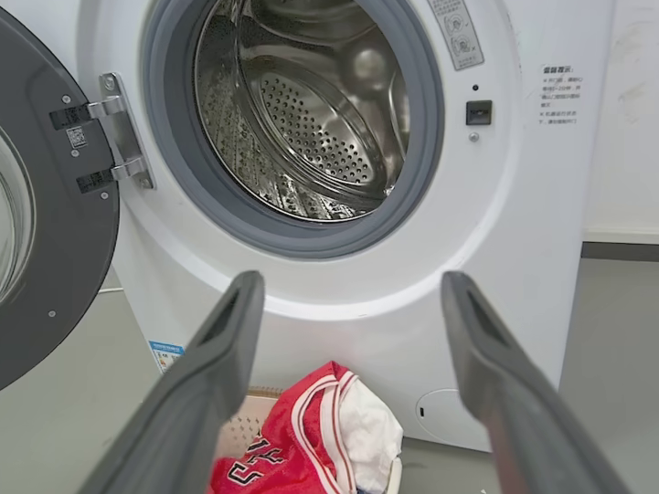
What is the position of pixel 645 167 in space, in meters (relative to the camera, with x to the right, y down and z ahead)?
(0.648, -0.164, 0.899)

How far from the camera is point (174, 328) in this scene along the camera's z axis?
2.278 feet

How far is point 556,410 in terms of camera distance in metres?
0.071

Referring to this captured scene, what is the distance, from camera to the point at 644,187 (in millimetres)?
915

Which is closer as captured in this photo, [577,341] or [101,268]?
[101,268]

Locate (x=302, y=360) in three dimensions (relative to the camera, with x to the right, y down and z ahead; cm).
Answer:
(-3.8, 15.8, 62.7)

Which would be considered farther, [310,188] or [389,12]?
[310,188]

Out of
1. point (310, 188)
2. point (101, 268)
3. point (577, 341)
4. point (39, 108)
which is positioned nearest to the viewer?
point (39, 108)

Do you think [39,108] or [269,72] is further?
[269,72]

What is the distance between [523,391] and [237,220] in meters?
0.530

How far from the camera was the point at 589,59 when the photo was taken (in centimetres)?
34.3

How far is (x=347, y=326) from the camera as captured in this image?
0.565 m

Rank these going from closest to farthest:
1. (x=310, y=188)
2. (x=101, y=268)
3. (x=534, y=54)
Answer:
(x=534, y=54)
(x=101, y=268)
(x=310, y=188)

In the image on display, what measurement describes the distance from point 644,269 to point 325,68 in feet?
2.629

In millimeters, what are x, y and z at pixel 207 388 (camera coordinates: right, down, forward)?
(-22, 25, 81)

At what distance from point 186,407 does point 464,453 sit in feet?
2.176

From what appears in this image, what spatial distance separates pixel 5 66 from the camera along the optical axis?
0.447 m

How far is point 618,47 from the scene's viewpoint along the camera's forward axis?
32.08 inches

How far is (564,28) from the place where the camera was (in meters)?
0.338

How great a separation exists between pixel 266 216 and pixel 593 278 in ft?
2.504

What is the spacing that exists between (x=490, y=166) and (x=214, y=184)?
1.127ft

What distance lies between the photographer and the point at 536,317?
1.536 ft

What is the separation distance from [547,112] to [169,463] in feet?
1.291
